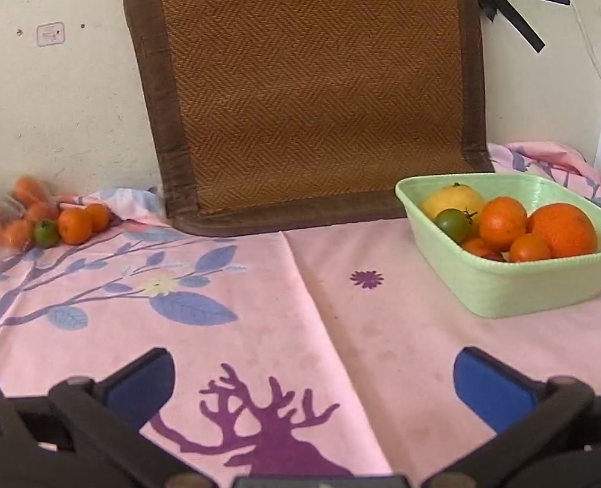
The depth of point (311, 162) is 49 centimeters.
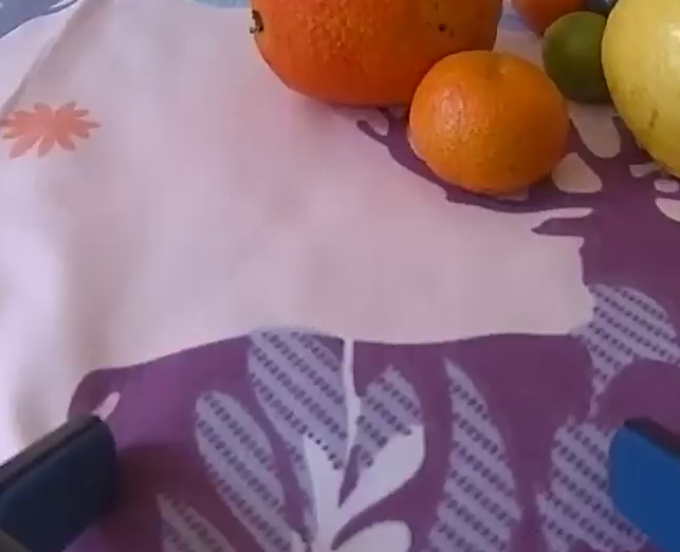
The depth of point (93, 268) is 19 centimeters.
